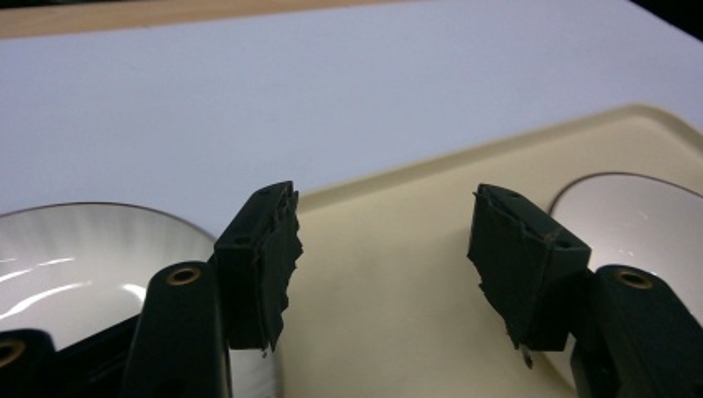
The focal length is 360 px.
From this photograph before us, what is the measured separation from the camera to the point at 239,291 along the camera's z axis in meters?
0.073

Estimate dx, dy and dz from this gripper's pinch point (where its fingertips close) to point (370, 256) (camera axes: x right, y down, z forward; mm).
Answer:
(1, 25, 93)

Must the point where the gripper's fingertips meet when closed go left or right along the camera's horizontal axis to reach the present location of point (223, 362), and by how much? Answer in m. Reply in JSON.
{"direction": "left", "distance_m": 0.029}

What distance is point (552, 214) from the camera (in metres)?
0.239

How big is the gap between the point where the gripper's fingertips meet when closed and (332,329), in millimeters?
89

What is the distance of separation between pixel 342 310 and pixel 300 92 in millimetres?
185

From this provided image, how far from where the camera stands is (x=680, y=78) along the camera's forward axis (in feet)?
1.260

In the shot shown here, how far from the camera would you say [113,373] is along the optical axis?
64 millimetres

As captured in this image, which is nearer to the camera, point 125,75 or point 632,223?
point 632,223

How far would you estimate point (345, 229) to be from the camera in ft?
0.705

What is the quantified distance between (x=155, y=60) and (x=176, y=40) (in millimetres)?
34

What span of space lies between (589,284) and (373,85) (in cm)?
26.7

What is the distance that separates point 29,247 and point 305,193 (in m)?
0.135

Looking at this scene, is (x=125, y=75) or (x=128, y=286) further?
(x=125, y=75)

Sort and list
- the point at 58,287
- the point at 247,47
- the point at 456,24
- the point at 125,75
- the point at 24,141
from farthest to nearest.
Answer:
the point at 456,24
the point at 247,47
the point at 125,75
the point at 24,141
the point at 58,287

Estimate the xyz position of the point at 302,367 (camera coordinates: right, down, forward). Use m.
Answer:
(-0.023, 0.078, 0.167)

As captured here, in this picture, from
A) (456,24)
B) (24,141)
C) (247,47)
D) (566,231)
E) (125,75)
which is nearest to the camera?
(566,231)

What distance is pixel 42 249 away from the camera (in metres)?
0.169

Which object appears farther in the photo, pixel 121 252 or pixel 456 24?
pixel 456 24

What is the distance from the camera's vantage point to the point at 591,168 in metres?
0.274

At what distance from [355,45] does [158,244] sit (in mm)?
261

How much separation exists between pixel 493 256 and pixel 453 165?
17.0cm

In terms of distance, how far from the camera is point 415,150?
0.267 metres

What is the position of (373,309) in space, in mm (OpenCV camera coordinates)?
(12, 57, 188)

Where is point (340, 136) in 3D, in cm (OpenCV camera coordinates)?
(-0.8, -4.6, 26.6)

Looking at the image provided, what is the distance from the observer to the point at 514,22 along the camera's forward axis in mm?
418

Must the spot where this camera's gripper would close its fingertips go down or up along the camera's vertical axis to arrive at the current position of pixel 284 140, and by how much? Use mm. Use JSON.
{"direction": "up", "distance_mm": 50}
